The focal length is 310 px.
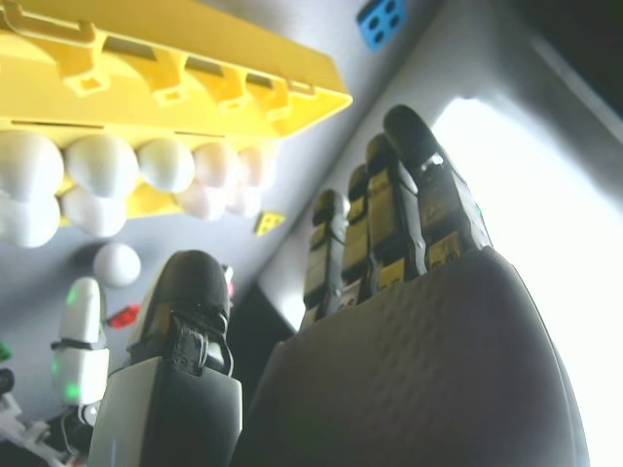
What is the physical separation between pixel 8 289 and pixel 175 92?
0.249 meters

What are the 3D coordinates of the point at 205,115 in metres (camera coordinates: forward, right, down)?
(0.233, -0.092, -0.094)

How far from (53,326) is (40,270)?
0.111 meters

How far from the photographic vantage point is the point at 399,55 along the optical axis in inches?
14.47

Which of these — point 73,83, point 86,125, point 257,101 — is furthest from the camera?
point 257,101

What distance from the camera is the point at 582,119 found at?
0.996 ft

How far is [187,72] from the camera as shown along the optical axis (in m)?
0.202

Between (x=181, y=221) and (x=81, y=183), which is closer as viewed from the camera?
(x=81, y=183)

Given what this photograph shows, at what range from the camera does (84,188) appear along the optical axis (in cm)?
19.5

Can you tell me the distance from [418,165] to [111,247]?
315 millimetres

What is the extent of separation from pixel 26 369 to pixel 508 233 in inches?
23.90

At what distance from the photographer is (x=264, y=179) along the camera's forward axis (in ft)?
0.952

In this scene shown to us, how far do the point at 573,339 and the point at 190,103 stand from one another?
468 millimetres

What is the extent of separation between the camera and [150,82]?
171 millimetres

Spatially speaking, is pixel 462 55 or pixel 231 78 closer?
pixel 231 78

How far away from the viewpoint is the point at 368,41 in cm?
31.4

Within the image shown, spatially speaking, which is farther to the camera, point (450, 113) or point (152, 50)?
point (450, 113)

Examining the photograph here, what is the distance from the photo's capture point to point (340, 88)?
22.9 cm

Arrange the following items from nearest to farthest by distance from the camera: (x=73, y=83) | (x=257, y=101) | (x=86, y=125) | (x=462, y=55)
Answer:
1. (x=73, y=83)
2. (x=86, y=125)
3. (x=257, y=101)
4. (x=462, y=55)

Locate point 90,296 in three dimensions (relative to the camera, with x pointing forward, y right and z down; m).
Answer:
(0.304, -0.233, 0.052)

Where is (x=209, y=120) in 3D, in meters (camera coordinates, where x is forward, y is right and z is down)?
(0.236, -0.090, -0.091)

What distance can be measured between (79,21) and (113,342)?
1.655ft

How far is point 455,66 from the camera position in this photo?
35.0 centimetres
